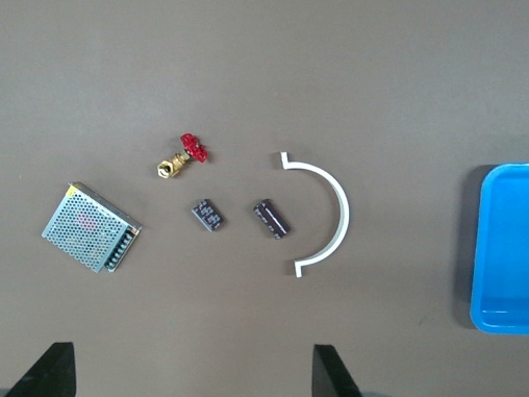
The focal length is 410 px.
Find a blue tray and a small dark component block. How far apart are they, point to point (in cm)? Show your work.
Blue tray: pixel (510, 281), depth ≈ 63.9 cm
Small dark component block: pixel (265, 209), depth ≈ 62.3 cm
Offset across the image ≈ 41.2 cm
Depth offset = 63.9 - 62.3 = 1.6 cm
Distance = sqrt(offset across the image^2 + depth offset^2) = sqrt(41.2^2 + 1.6^2) = 41.2 cm
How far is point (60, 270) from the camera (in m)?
0.688
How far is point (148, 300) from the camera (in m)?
0.687
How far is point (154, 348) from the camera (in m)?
0.699
